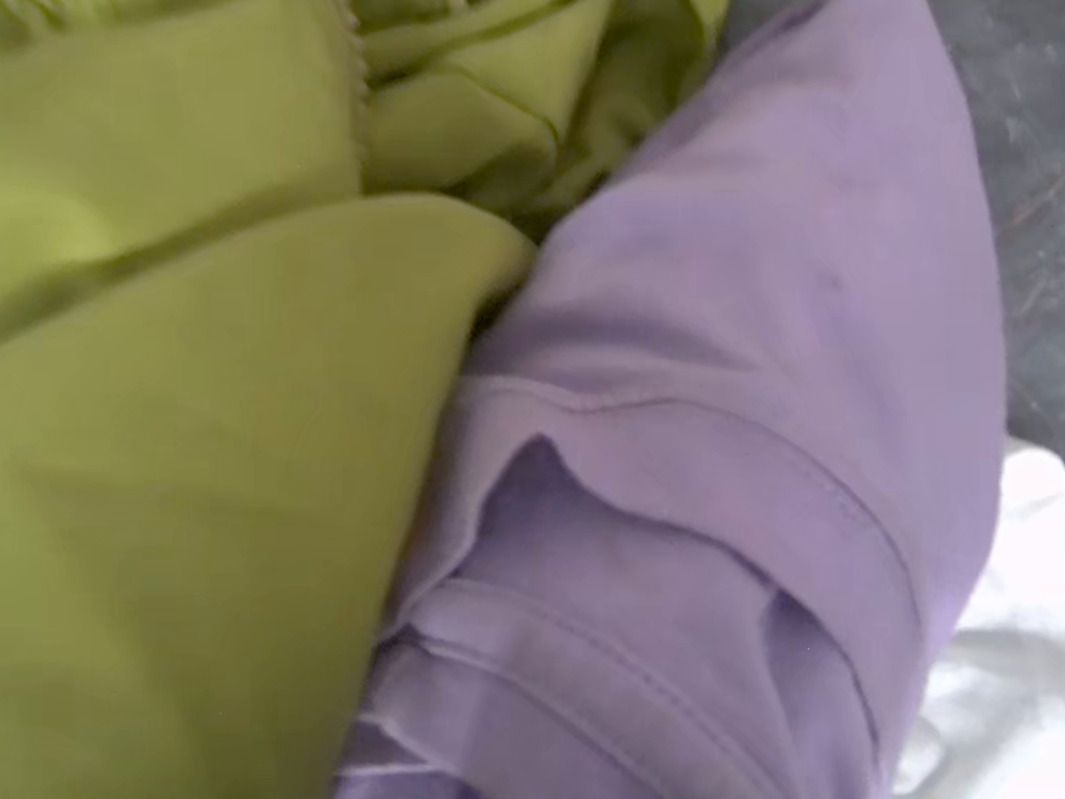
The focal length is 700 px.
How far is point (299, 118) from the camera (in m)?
0.104
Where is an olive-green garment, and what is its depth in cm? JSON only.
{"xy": [99, 182], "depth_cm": 8.9}
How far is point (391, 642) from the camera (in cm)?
10.6
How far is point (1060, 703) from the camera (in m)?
0.164
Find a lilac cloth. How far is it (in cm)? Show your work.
Position in the image: (698, 548)
Opposite edges: (433, 480), (895, 758)
Size in the image = sqrt((895 - 433)**2 + (758 - 480)**2) = 539 px
Real size ~ 7.9 cm
Distance from the camera = focal length * real size / size in the image = 700 * 7.9 / 539 = 10.3 cm
